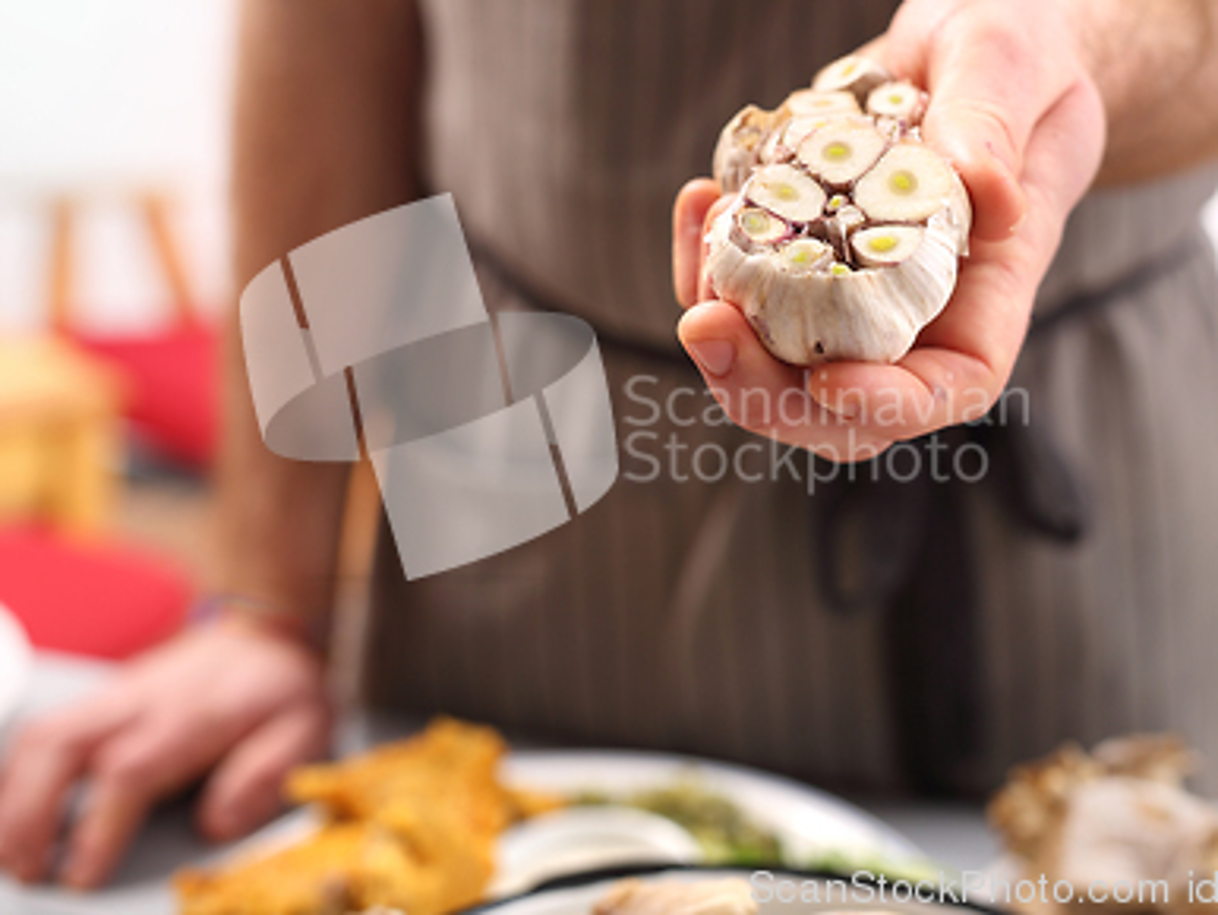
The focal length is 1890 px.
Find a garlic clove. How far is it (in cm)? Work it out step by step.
Pixel: (910, 184)
Edges: (856, 194), (957, 178)
Size in pixels = sqrt((957 - 856)^2 + (194 - 178)^2) = 102 px
Real size ≈ 2.3 cm
Depth = focal length * real size / size in pixels = 1890 * 2.3 / 102 = 42.6 cm
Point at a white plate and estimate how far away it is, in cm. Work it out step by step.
Pixel: (651, 771)
Edges: (228, 859), (891, 828)
Size in pixels = sqrt((891 - 228)^2 + (859 - 828)^2) = 664 px
Real size ≈ 25.3 cm
Depth = focal length * real size / size in pixels = 1890 * 25.3 / 664 = 72.0 cm
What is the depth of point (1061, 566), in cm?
85.0
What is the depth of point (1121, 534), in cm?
85.8
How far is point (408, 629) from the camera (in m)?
0.937
